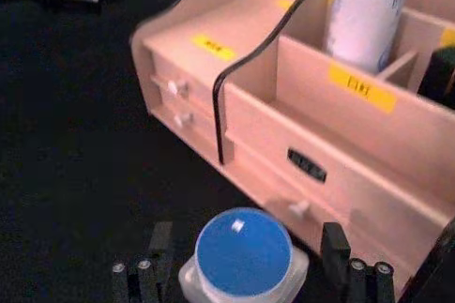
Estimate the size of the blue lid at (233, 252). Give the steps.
Actual size: about 5.2 cm
Edge pixels: (196, 252), (291, 252)
Size in the image = 291 - 196 = 95 px
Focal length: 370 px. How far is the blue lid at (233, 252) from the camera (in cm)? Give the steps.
Distance from the camera = focal length * actual size / size in the image = 370 * 5.2 / 95 = 20.3 cm
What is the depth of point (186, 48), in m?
0.315
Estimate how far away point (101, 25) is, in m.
0.533
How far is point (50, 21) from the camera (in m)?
0.551
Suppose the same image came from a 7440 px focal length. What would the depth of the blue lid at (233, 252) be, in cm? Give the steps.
Distance from the camera = focal length * actual size / size in the image = 7440 * 5.2 / 95 = 407.2 cm
